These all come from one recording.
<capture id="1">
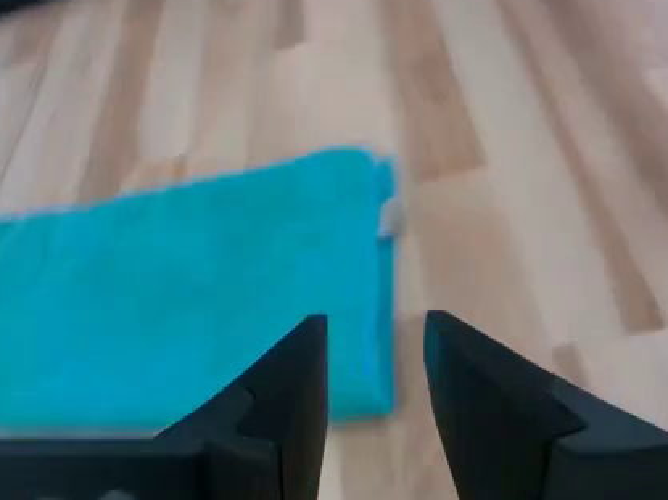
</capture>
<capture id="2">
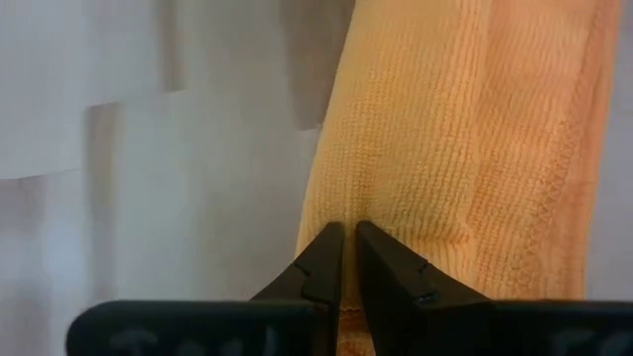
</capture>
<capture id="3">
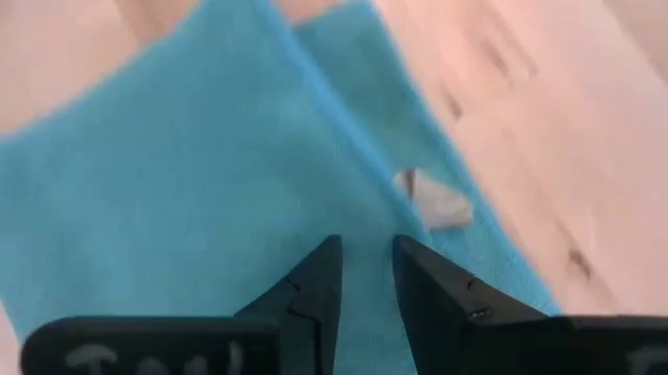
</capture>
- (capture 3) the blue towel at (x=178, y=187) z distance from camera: 12.5 centimetres
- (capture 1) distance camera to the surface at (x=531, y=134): 26.9 centimetres
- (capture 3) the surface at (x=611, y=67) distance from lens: 13.8 centimetres
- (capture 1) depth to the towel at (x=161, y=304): 26.8 centimetres
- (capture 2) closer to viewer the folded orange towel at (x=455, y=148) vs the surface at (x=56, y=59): the folded orange towel at (x=455, y=148)
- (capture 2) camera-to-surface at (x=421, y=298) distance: 6.0 centimetres
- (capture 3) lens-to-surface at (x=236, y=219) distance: 12.5 centimetres
